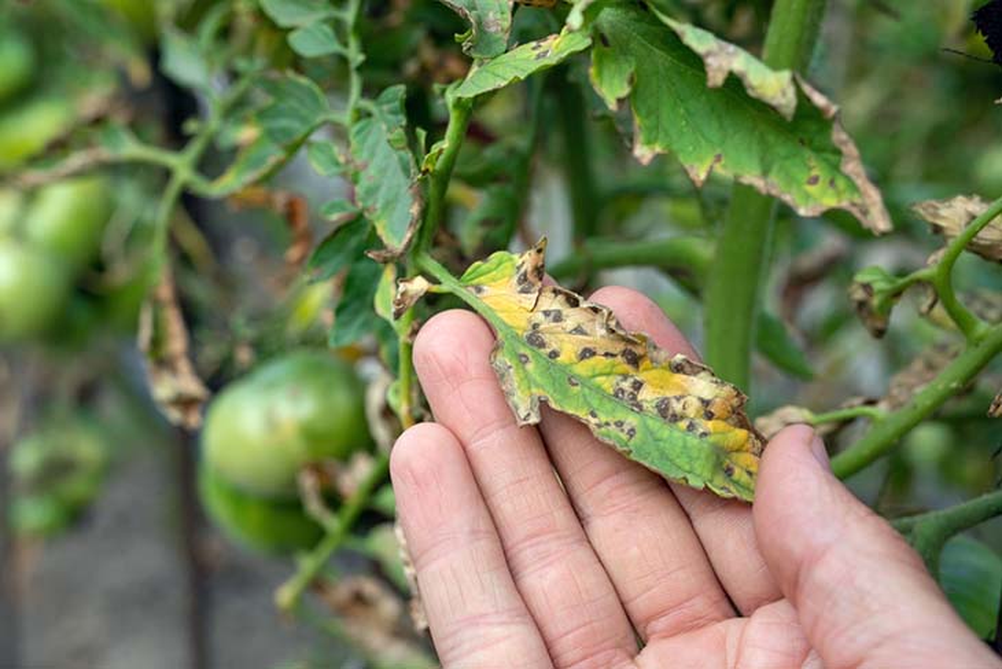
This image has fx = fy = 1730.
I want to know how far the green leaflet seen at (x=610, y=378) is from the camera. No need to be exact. Estimated at 352 mm.
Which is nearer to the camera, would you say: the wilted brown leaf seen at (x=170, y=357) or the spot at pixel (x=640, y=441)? Should be the spot at pixel (x=640, y=441).
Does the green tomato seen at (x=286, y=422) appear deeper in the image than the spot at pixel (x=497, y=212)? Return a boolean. True
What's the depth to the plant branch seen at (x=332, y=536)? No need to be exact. I'd say 466 mm.
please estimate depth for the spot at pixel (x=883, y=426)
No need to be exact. It's roughly 372 mm from the lens.
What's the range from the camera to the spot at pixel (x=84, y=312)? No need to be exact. 637 mm, roughly.
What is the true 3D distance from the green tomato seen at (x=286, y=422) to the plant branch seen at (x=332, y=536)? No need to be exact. Straight line: 44 mm.
